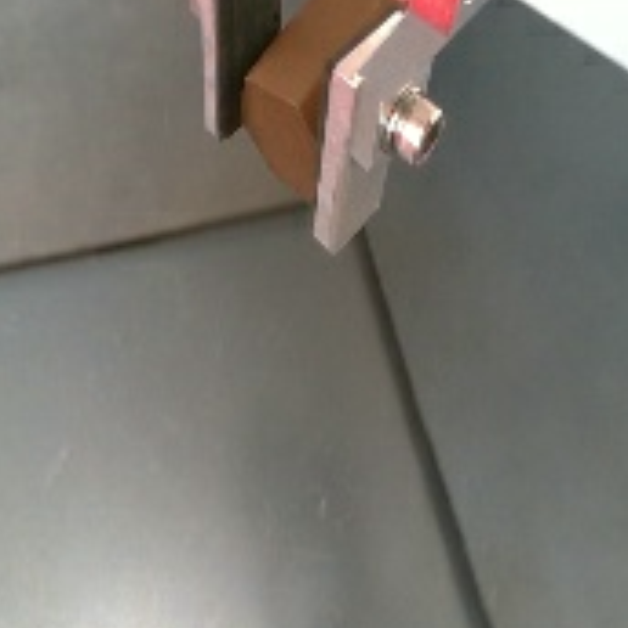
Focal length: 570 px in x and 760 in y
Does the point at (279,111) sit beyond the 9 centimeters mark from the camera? yes
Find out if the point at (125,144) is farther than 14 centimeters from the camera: yes
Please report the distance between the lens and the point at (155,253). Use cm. The range from the camera to the point at (155,253) is 32.1 centimeters.
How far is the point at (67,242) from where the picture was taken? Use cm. Looking through the camera, the point at (67,242) is about 30.8 centimeters away.
